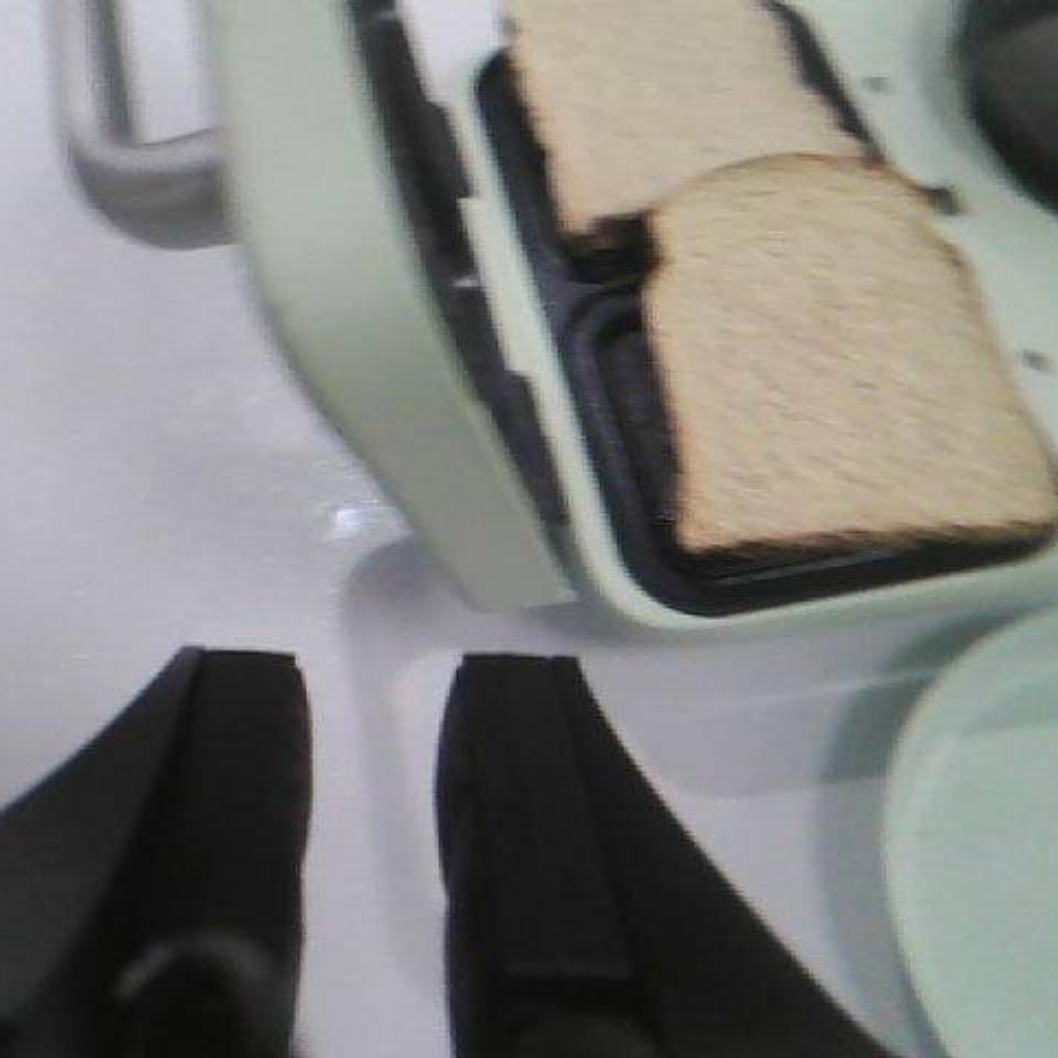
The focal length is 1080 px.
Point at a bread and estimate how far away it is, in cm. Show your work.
Pixel: (847, 408)
Edge pixels: (815, 160), (873, 544)
Size in the image = √((873 − 815)² + (544 − 160)²) = 388 px
True size ≈ 12.0 cm
Distance from the camera = focal length × true size ÷ size in the image = 1080 × 12.0 ÷ 388 = 33.4 cm
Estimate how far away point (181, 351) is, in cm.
48.1
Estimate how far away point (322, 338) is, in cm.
18.7
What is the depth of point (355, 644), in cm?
40.6
